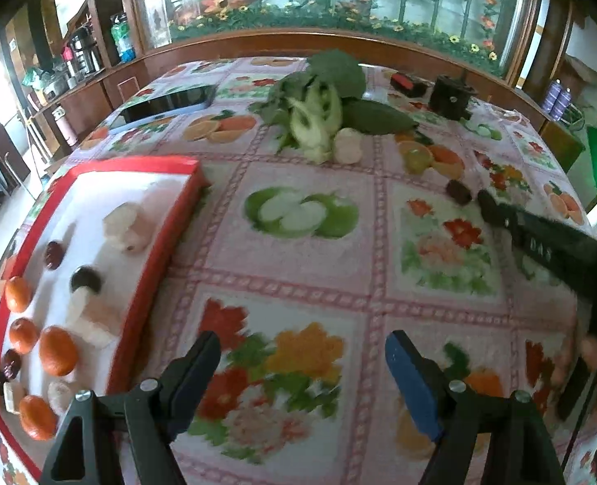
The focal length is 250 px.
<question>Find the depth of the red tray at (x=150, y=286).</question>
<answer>0.134m, roughly.</answer>
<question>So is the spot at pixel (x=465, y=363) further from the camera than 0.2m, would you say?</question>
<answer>nope</answer>
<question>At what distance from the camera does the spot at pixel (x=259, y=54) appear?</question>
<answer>It's roughly 0.879m from the lens.</answer>
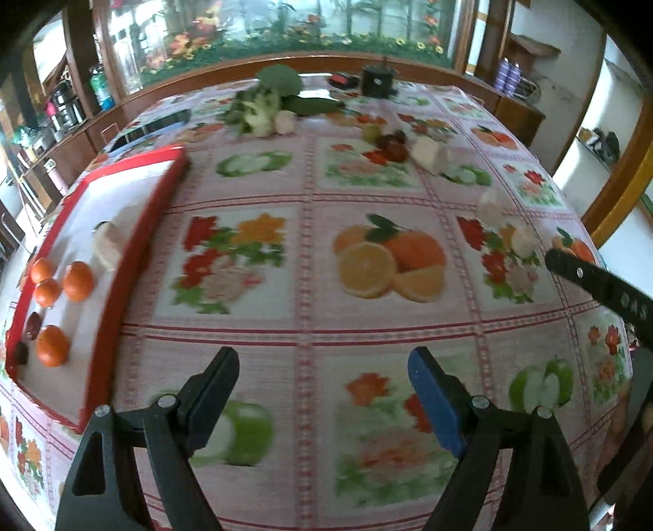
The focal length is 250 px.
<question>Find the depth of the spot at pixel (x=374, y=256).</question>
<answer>0.181m, roughly.</answer>
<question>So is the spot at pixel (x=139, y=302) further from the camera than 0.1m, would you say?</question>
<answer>yep</answer>
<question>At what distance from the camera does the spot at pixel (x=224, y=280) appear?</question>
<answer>It's roughly 0.168m from the lens.</answer>
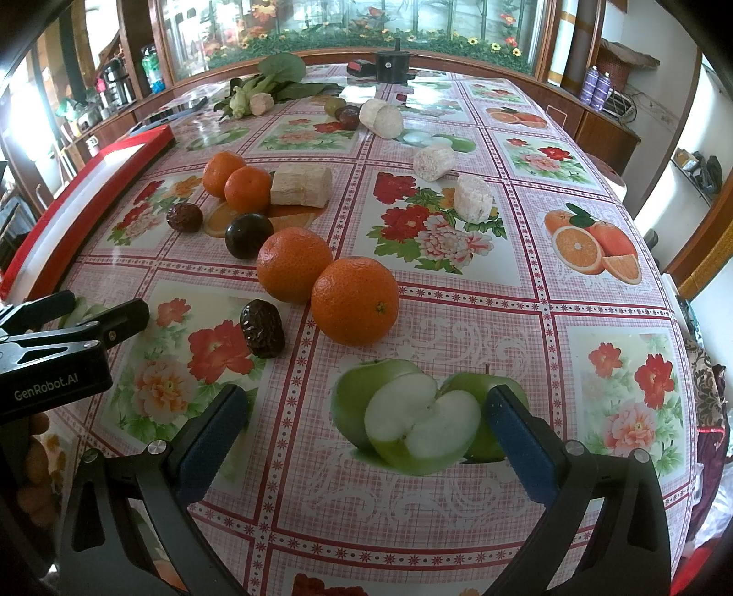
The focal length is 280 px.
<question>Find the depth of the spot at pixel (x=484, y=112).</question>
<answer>0.285m, roughly.</answer>
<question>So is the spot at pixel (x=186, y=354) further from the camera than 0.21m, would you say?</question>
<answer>nope</answer>
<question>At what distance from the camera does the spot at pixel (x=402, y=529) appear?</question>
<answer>It's roughly 0.081m from the lens.</answer>
